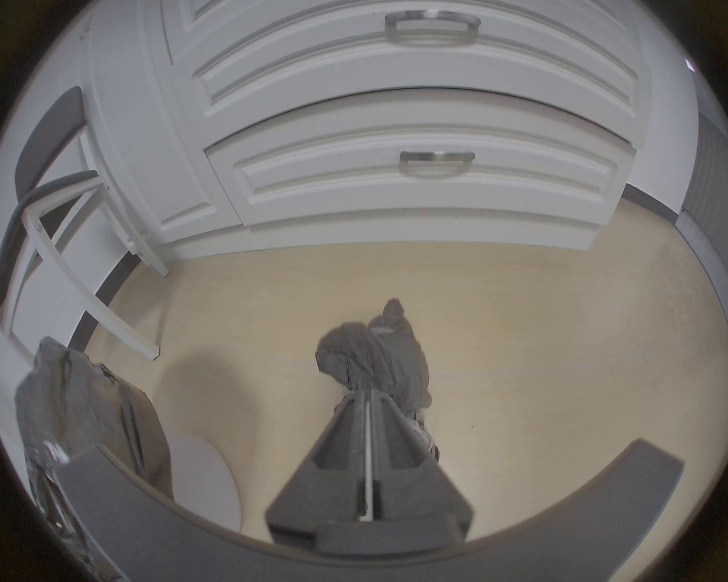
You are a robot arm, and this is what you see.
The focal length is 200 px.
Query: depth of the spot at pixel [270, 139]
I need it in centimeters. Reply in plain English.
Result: The z-distance from the camera to the spot at pixel [270, 139] is 24.6 cm.
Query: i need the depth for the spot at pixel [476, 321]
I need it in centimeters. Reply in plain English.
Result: The spot at pixel [476, 321] lies at roughly 25.8 cm from the camera.
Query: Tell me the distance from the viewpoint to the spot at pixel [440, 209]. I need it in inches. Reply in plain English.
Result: Relative to the camera, the spot at pixel [440, 209] sits at a depth of 12.5 in.
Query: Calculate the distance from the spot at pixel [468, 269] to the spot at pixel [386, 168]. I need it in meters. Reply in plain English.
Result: Straight-line distance, the spot at pixel [468, 269] to the spot at pixel [386, 168]: 0.218 m.
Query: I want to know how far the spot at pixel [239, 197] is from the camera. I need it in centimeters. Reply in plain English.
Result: Along the camera's viewing axis, the spot at pixel [239, 197] is 33.5 cm out.
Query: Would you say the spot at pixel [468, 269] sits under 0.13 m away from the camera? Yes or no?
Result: No.
